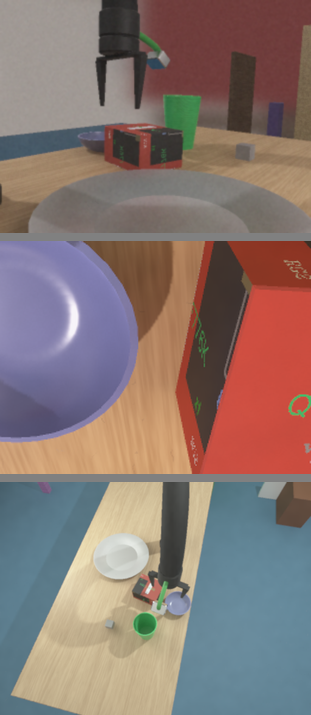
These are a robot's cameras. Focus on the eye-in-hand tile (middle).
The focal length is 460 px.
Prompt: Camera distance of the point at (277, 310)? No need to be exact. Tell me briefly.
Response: 13cm, roughly.

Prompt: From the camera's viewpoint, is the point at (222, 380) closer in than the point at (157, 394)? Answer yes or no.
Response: yes

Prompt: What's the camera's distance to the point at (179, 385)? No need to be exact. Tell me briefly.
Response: I'd estimate 22cm.

